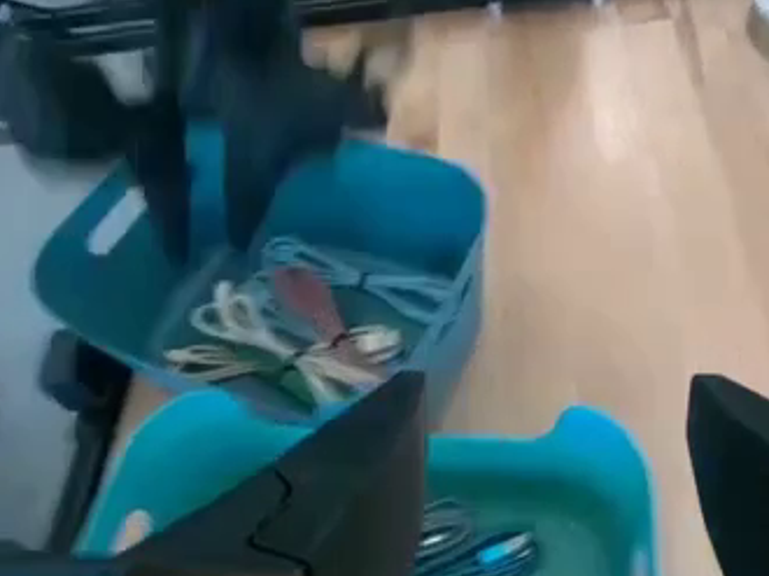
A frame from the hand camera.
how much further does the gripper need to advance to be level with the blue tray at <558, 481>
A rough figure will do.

It's 29 cm.

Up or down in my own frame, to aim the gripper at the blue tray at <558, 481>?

Move the gripper down.

